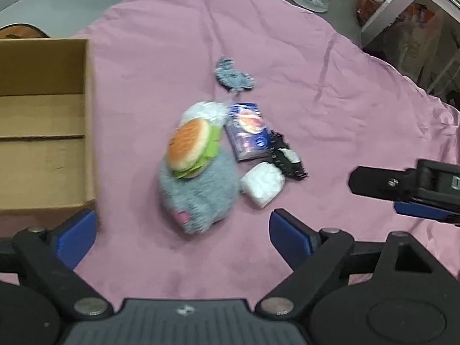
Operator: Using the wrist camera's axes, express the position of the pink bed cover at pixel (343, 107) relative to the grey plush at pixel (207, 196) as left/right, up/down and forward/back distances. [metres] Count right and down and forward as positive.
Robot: [0.235, -0.101, 0.183]
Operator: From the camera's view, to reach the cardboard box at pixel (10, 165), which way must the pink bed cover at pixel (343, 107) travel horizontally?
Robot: left
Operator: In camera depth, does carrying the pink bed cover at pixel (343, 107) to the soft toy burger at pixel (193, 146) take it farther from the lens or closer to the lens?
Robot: closer
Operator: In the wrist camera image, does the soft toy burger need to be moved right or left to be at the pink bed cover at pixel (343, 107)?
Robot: right
